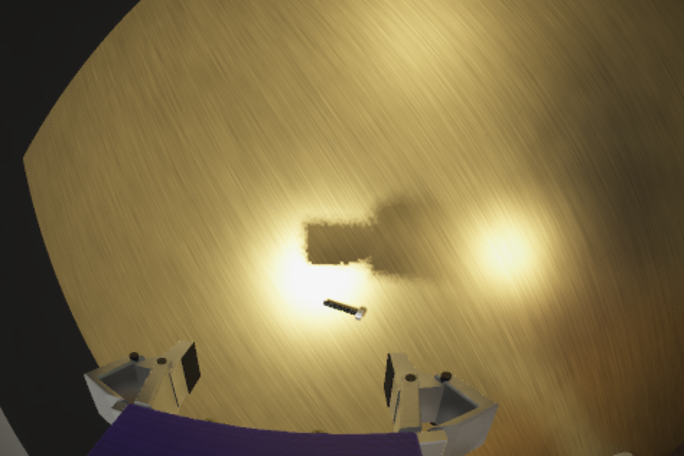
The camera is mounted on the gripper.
How far should I advance the hand so its fingertips are level with the bolt? In m, please. -> Estimated 0.112 meters.
For alignment with the spot at (625, 3), how should the TCP move sideways and vertically in the tool frame? In m, please. -> Move 0.321 meters right and 0.278 meters up to align with the spot at (625, 3).
What forward distance along the gripper's axis separates the fingertips from the spot at (484, 377)? In m, please. -> It's 0.087 meters.
Exercise: find the lateral displacement from the fingertips to the bolt. In m, please. -> It's 0.030 meters right.
What lateral offset do the fingertips have to make up to be aligned with the spot at (484, 377)? In m, please. -> Maybe 0.152 meters right.
From the jaws, how far left or right is the spot at (611, 46)? In m, please. -> Roughly 0.281 meters right for the spot at (611, 46).
How far is the spot at (611, 46) in front of your fingers, counting only the direction they point? In m, please. -> That'd be 0.096 meters.
